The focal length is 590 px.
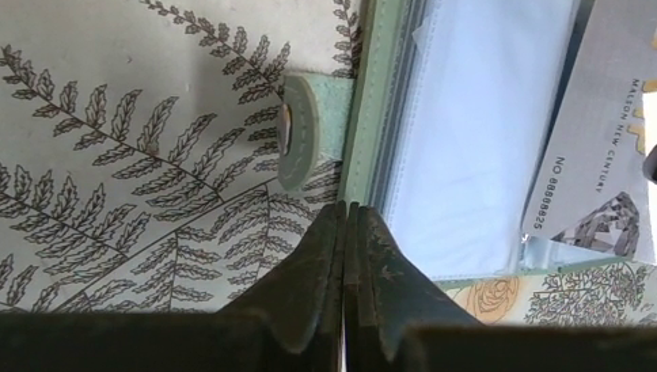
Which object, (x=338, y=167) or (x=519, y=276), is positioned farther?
(x=519, y=276)

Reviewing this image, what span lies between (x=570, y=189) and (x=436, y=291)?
0.116 m

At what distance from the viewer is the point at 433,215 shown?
0.550 feet

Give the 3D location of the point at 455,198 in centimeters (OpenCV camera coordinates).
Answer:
(3.7, 0.4, 17.0)

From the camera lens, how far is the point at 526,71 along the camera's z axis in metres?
0.170

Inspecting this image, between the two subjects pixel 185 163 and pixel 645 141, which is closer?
pixel 185 163

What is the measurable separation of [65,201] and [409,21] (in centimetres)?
9.3

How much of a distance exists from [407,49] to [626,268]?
6.70 inches

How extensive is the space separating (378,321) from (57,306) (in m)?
0.084

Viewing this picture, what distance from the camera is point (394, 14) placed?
0.490ft

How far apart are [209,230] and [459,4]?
0.284 ft

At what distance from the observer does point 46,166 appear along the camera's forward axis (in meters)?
0.120

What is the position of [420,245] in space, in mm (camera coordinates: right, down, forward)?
(27, 17, 169)

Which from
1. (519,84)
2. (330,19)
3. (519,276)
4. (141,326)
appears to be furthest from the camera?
(519,276)

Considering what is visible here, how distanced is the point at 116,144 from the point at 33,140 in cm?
1.6

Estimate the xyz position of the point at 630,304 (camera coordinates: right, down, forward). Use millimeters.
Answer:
(141, 55, 268)

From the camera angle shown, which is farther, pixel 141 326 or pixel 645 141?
pixel 645 141

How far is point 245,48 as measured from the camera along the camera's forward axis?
13.4cm

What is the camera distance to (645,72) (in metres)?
0.179

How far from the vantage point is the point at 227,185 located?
14.2cm

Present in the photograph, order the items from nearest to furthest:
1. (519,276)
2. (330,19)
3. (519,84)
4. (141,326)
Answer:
(141,326) < (330,19) < (519,84) < (519,276)

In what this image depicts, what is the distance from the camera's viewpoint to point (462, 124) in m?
0.164

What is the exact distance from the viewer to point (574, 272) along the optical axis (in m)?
0.234
